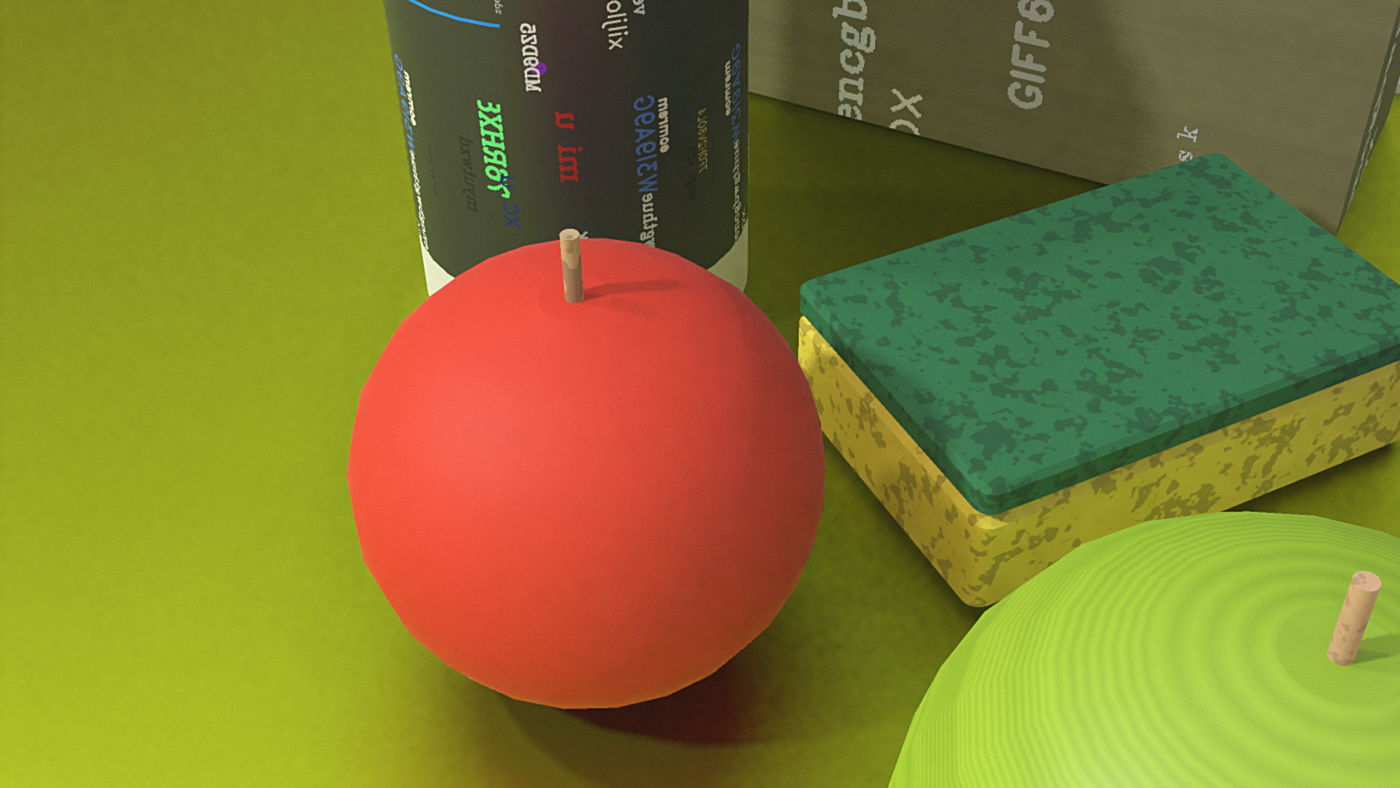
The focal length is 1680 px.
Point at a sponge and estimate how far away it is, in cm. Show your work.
Pixel: (1100, 368)
Edges: (847, 460), (1381, 272)
Size in pixels = √((1381 − 847)² + (460 − 272)²) = 566 px
Physical size ≈ 9.5 cm
Depth = focal length × physical size / size in pixels = 1680 × 9.5 / 566 = 28.2 cm
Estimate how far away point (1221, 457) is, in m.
0.266
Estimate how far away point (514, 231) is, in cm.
29.0
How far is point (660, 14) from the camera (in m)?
0.267
